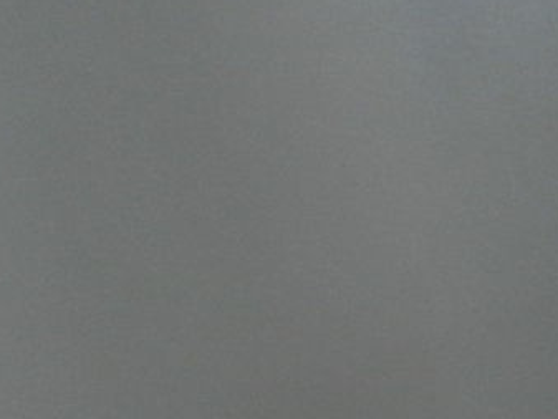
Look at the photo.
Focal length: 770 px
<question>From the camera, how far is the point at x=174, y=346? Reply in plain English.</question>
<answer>35.1 centimeters or so.</answer>
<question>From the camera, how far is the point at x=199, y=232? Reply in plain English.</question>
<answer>36.0 centimeters or so.</answer>
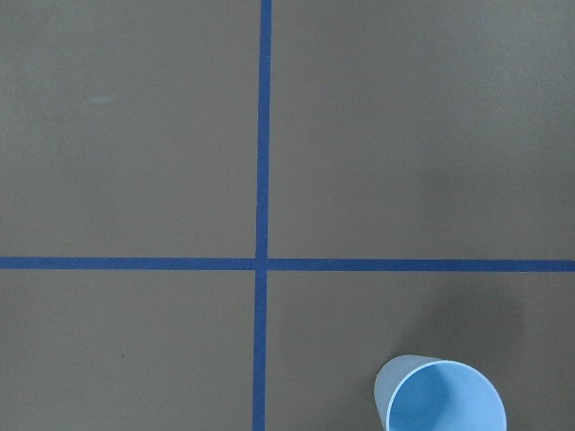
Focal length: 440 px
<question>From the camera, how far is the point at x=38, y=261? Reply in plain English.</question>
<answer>36.4 centimeters or so.</answer>
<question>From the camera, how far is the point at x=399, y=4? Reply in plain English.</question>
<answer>40.8 centimeters or so.</answer>
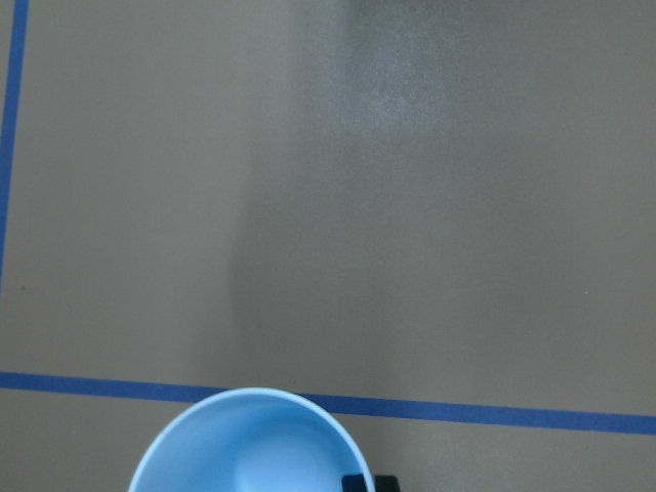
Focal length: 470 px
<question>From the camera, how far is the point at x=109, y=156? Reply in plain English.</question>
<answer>29.2 centimeters or so.</answer>
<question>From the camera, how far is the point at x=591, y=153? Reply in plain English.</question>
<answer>26.3 centimeters or so.</answer>
